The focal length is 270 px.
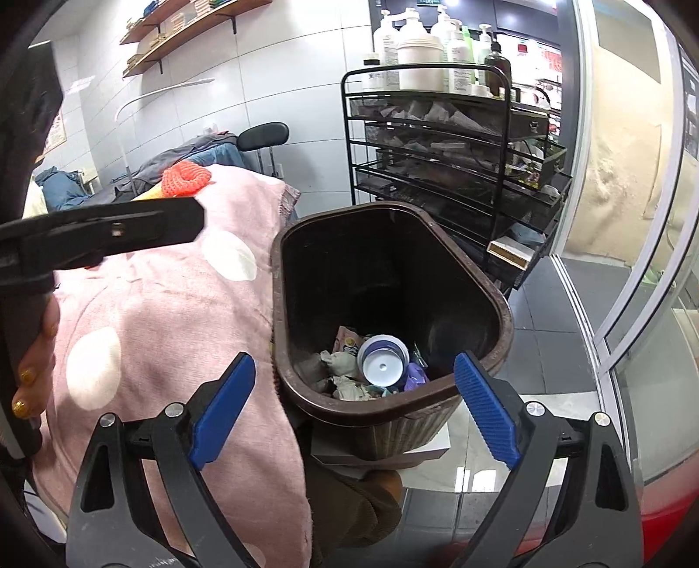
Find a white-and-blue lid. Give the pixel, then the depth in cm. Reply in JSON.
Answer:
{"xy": [384, 359], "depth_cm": 42.6}

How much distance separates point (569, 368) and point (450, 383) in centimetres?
99.5

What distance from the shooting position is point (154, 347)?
0.143 m

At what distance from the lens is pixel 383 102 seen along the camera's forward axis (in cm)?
56.8

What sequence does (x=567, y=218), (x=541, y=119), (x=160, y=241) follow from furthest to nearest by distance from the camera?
(x=567, y=218) → (x=541, y=119) → (x=160, y=241)

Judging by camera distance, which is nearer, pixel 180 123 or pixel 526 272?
pixel 526 272

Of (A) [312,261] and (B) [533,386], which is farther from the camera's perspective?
(B) [533,386]

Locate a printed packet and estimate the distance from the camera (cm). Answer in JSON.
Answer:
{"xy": [347, 338], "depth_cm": 51.9}

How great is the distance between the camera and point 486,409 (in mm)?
79

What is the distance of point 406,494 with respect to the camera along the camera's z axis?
55.6 cm

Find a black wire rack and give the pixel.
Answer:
[441, 144]

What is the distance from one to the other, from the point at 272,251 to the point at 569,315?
4.147 ft

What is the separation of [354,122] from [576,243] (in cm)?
142.3

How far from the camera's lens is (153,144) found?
1429mm

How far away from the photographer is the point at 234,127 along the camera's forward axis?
1.276 metres

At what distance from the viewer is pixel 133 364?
0.423 feet

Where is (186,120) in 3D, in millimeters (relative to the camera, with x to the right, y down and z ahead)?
(-1116, -1067, 1280)

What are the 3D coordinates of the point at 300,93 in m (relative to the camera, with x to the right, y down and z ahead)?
(-0.276, -0.950, 1.096)

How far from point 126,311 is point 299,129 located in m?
1.354

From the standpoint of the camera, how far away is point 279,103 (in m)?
1.146
